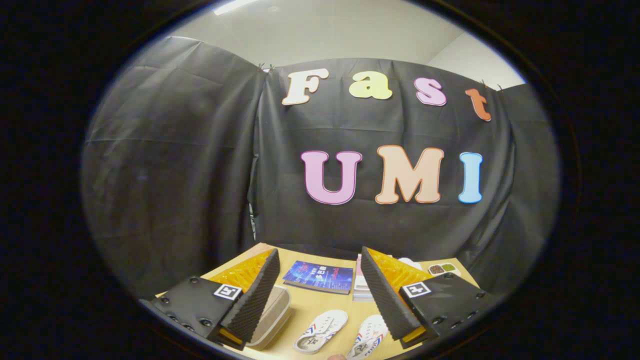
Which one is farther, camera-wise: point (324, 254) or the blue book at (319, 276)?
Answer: Point (324, 254).
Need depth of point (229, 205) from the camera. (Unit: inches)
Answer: About 31.5 in.
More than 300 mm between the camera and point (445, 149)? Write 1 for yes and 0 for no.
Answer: 1
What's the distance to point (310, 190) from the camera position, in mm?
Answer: About 914 mm.
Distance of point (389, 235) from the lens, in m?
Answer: About 0.790 m.
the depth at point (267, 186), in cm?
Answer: About 95.4 cm.
